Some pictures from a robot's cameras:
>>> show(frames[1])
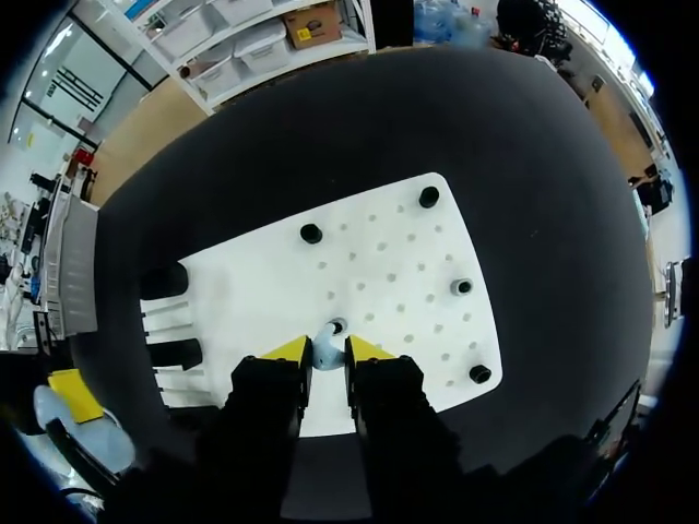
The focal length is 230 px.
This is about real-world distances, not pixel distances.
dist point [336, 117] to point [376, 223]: 107 mm
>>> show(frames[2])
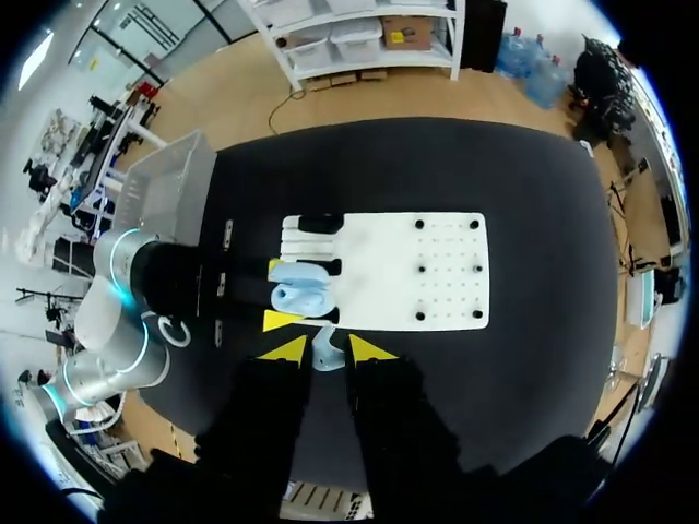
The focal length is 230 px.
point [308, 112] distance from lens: 1322 mm
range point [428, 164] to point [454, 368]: 298 mm
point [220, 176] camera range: 409 mm
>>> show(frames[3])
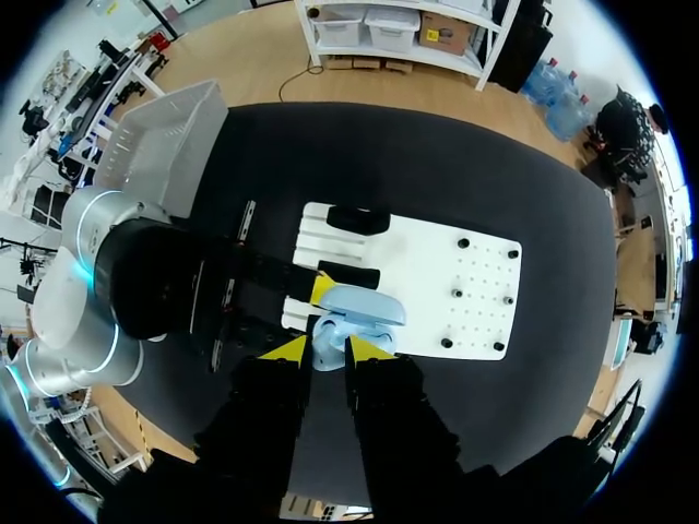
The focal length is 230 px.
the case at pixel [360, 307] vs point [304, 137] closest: the case at pixel [360, 307]
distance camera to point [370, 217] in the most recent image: 240 mm
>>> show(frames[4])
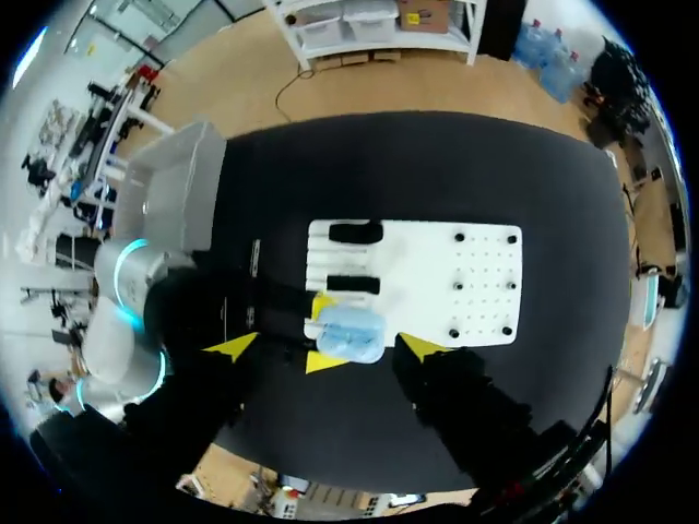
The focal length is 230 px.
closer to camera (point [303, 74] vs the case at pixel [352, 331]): the case at pixel [352, 331]
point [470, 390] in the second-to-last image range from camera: 229 mm
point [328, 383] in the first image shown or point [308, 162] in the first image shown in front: point [328, 383] in the first image shown
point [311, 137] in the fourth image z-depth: 333 mm
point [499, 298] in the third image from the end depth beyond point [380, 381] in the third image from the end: 182 mm
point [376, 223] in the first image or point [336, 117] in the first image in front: point [376, 223] in the first image
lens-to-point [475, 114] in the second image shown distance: 1043 mm
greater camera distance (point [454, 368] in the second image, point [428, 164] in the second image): point [428, 164] in the second image
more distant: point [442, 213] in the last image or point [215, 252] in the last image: point [215, 252] in the last image
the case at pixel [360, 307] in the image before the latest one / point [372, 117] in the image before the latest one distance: 293 mm
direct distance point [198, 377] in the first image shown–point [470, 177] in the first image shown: 270 mm
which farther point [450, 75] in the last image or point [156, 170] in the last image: point [450, 75] in the last image
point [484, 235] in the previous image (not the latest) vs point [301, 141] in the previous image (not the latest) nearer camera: point [484, 235] in the previous image (not the latest)
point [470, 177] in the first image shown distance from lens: 147 mm
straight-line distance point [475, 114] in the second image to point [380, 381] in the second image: 1588 mm
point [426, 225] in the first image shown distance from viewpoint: 141 mm
